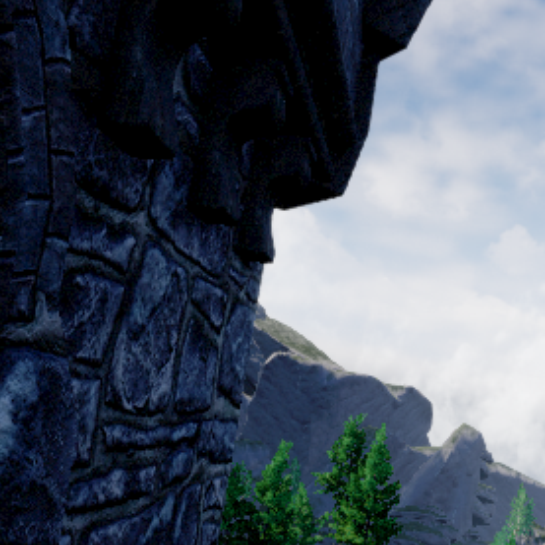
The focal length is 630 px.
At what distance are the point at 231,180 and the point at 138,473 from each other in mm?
1612

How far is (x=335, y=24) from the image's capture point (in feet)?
12.3

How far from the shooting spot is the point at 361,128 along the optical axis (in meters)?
5.45

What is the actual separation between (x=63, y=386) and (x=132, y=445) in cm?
107

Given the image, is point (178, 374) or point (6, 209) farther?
point (178, 374)

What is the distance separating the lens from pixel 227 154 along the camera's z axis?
343 centimetres

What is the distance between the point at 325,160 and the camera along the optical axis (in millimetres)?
4797

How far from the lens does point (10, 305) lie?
1836 mm

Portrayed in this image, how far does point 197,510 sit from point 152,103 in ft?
9.18

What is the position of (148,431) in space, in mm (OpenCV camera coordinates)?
(-625, 803, 3119)

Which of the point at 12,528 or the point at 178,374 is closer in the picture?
the point at 12,528

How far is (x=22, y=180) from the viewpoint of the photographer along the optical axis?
181 centimetres

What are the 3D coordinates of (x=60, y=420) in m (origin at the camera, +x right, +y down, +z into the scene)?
(-0.66, 0.46, 1.92)

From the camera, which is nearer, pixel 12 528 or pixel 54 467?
pixel 12 528

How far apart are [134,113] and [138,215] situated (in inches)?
22.1

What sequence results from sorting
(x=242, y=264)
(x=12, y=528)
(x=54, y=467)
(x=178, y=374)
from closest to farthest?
(x=12, y=528) → (x=54, y=467) → (x=178, y=374) → (x=242, y=264)

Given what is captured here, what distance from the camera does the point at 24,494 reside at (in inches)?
69.7

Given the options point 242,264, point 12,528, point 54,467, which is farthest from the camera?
point 242,264

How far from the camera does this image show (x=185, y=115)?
313cm

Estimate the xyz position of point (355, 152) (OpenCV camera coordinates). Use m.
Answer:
(0.69, -1.01, 5.39)

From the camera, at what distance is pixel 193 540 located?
4066 millimetres

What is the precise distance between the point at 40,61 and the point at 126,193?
2.77ft

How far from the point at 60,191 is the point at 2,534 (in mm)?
1024
